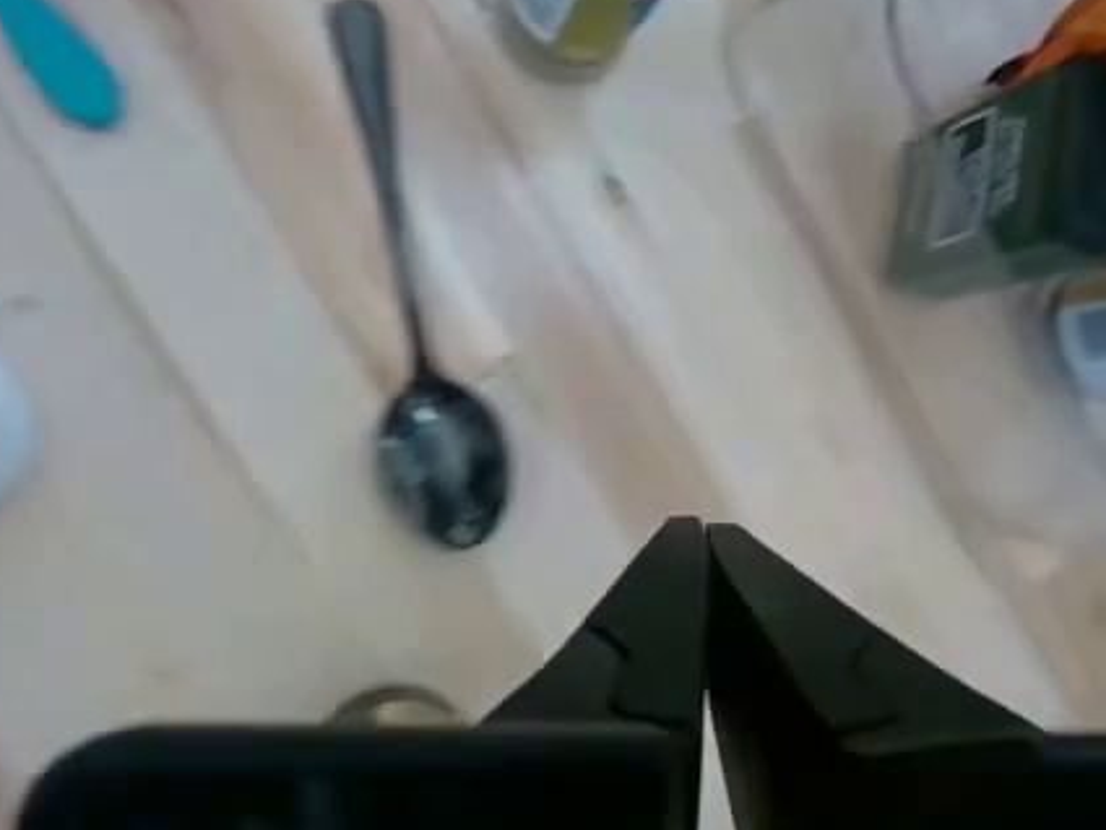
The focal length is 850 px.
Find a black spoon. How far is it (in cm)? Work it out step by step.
Position in the image: (412, 331)
Edges: (328, 6), (464, 551)
Apparent size = √((464 − 328)² + (551 − 6)²) = 562 px
Actual size ≈ 17.2 cm
Distance from the camera = focal length × actual size / apparent size = 850 × 17.2 / 562 = 26.0 cm
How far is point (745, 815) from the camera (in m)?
0.081
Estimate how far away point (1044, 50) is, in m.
0.300
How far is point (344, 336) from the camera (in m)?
0.258
